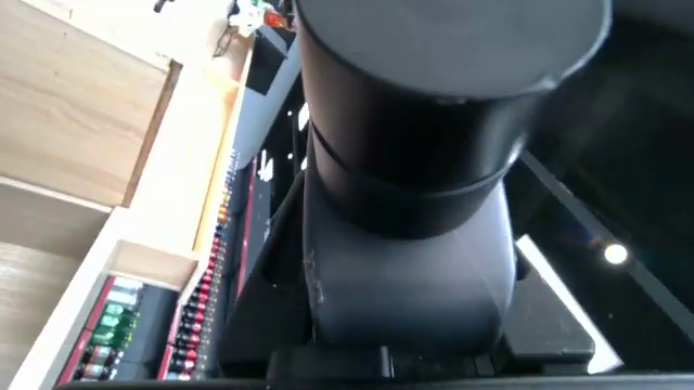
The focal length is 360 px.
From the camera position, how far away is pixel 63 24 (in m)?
0.493

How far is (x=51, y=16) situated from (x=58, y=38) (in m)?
0.028

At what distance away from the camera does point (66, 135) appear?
22.86 inches

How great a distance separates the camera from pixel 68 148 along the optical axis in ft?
1.944

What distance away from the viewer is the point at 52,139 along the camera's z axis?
1.900ft

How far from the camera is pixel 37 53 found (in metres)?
0.508

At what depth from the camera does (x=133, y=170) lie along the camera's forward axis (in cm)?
63.2

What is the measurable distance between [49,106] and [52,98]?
17mm

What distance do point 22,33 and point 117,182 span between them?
0.842 ft

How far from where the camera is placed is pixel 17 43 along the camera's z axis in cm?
49.7

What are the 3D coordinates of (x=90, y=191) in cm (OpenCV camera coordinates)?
(-46.7, -0.2, 64.1)

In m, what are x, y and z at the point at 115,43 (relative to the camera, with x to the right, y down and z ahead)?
(-0.340, -0.220, 0.517)

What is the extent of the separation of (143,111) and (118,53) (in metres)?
0.091

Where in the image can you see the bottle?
(115, 315)

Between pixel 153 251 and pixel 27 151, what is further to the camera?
pixel 153 251

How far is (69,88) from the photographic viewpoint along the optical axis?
1.773 ft
